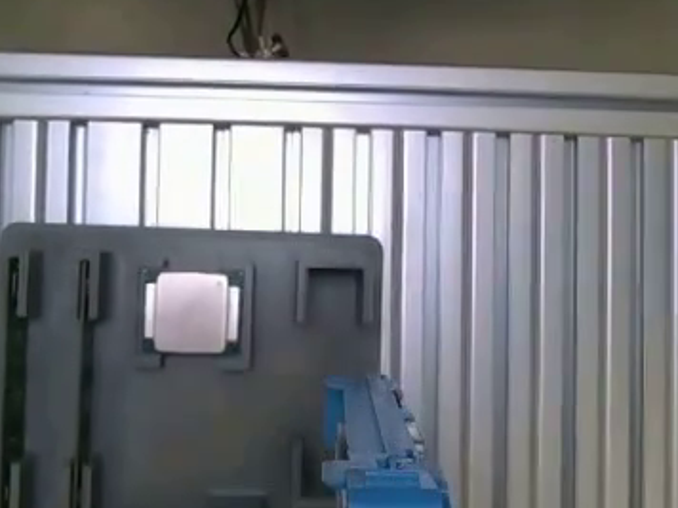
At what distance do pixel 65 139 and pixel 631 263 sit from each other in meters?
0.327

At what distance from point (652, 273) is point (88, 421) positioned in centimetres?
32.5

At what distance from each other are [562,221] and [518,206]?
0.088 feet

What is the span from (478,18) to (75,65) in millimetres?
1001

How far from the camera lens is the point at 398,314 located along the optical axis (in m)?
0.421

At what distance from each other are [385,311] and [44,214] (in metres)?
0.195

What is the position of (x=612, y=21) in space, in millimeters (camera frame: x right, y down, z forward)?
(477, -405, 1309)

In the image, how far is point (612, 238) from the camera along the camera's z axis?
1.419 feet

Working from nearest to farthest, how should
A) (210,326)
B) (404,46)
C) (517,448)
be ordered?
(210,326), (517,448), (404,46)

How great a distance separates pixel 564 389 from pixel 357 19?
970mm

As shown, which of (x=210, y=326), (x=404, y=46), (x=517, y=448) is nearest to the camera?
(x=210, y=326)

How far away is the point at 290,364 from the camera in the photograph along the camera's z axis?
0.404 meters

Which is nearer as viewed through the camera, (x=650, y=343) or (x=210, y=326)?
(x=210, y=326)

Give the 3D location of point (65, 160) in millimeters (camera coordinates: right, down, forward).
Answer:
(-150, -51, 411)

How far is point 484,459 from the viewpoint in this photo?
1.377 ft

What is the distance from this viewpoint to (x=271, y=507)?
0.399m

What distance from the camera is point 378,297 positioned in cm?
41.7

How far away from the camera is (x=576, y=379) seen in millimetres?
426

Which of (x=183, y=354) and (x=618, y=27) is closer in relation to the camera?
(x=183, y=354)

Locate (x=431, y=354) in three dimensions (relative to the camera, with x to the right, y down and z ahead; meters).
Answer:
(0.052, 0.057, 0.422)

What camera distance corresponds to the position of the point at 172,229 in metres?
0.406

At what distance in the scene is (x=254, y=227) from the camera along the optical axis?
0.416 m

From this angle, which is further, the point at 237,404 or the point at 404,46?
the point at 404,46
